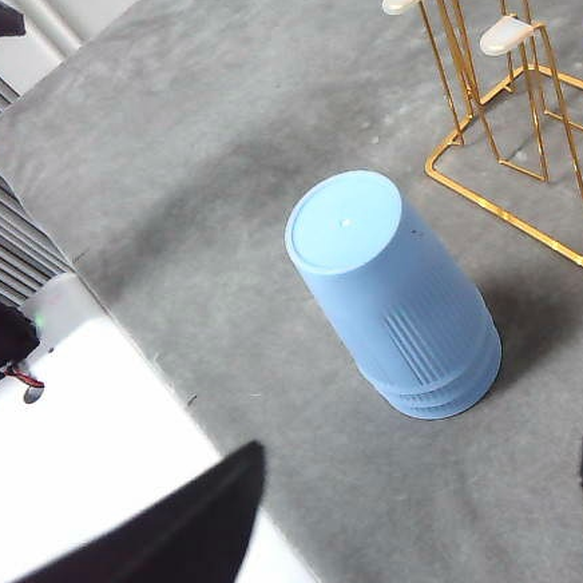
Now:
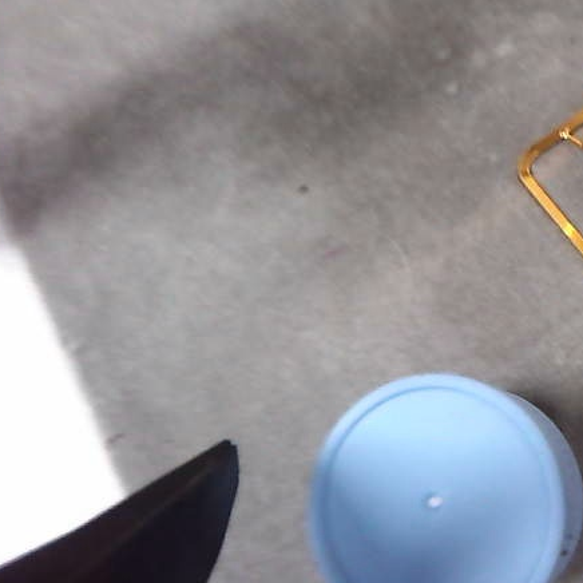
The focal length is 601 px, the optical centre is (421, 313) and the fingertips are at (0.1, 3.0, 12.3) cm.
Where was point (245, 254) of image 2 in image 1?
[260, 270]
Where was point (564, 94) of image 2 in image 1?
[445, 122]
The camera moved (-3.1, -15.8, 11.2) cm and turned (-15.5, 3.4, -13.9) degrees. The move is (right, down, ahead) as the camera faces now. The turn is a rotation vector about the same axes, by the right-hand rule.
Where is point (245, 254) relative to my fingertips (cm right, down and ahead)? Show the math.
In image 1: (260, 270)
Lens distortion: small
Without the rotation = (260, 270) rotated by (15.5, -3.4, 13.9) degrees = (246, 52)
Parallax in y = 52 − 254 = -202 px
Pixels from centre = 52 − 313 = -261 px
Depth = (focal length × move down − pixels from centre × move ahead) / parallax = (601 × (-15.8) − (-261) × 11.2) / (-202) = (-9495.8 − (-2923.2)) / (-202) = -6572.6 / (-202) = 32.5 cm
Right of the camera = (x − centre x) × depth / focal length = (245 − 421) × 32.5 / 601 = -9.5 cm
Down from the camera = (y − centre y) × depth / focal length = (254 − 313) × 32.5 / 601 = -3.2 cm
From the fingertips = (right, down, depth) − fingertips = (-9.5, -3.2, 32.5) − (0.1, 3.0, 12.3) = (-9.6, -6.2, 20.2) cm
Between the fingers? no
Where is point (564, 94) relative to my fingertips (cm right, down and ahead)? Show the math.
In image 1: (445, 122)
Lens distortion: small
Without the rotation = (445, 122) rotated by (15.5, -3.4, 13.9) degrees = (483, -67)
Parallax in y = -67 − 94 = -161 px
Pixels from centre = -67 − 313 = -380 px
Depth = (focal length × move down − pixels from centre × move ahead) / parallax = (601 × (-15.8) − (-380) × 11.2) / (-161) = (-9495.8 − (-4256)) / (-161) = -5239.8 / (-161) = 32.5 cm
Right of the camera = (x − centre x) × depth / focal length = (564 − 421) × 32.5 / 601 = 7.7 cm
Down from the camera = (y − centre y) × depth / focal length = (94 − 313) × 32.5 / 601 = -11.8 cm
From the fingertips = (right, down, depth) − fingertips = (7.7, -11.8, 32.5) − (0.1, 3.0, 12.3) = (7.6, -14.8, 20.2) cm
Between the fingers? no
